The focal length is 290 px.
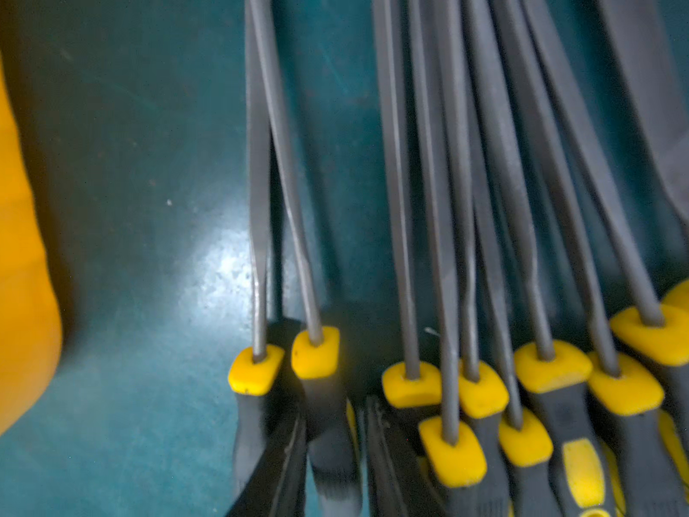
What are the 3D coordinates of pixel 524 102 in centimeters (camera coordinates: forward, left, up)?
(6.4, -3.8, 3.1)

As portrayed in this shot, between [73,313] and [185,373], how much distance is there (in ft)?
0.13

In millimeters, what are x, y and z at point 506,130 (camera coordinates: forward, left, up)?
(64, -34, 25)

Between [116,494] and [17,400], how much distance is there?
0.235ft

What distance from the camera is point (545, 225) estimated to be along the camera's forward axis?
0.251 ft

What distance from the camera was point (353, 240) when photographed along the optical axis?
80 millimetres

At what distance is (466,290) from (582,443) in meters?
0.04

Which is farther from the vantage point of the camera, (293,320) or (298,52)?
(293,320)

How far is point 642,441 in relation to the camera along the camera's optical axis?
0.241 ft

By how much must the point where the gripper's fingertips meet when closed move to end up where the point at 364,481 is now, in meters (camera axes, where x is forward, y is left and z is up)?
(0.010, -0.014, -0.025)

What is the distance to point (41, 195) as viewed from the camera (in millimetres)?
76

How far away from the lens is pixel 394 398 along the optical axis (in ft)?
0.26

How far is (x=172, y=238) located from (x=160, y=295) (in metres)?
0.02

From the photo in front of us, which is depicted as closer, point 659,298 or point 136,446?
point 659,298

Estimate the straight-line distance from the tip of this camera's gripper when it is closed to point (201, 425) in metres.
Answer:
0.05

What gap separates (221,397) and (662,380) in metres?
0.12

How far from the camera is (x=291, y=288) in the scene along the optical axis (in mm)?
85

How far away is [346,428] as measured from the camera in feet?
0.28

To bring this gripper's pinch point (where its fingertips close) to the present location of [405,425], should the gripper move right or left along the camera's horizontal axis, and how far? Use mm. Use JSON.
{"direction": "right", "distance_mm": 23}

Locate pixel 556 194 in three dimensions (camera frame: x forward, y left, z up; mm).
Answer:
(69, -47, 13)

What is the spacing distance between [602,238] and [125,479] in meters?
0.18

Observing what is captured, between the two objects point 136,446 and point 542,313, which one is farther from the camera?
point 136,446

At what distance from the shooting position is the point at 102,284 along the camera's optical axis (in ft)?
0.28

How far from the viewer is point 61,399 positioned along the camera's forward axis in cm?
10.1

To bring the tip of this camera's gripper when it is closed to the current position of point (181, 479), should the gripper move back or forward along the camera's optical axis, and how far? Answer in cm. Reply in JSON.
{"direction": "forward", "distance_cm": 1.8}
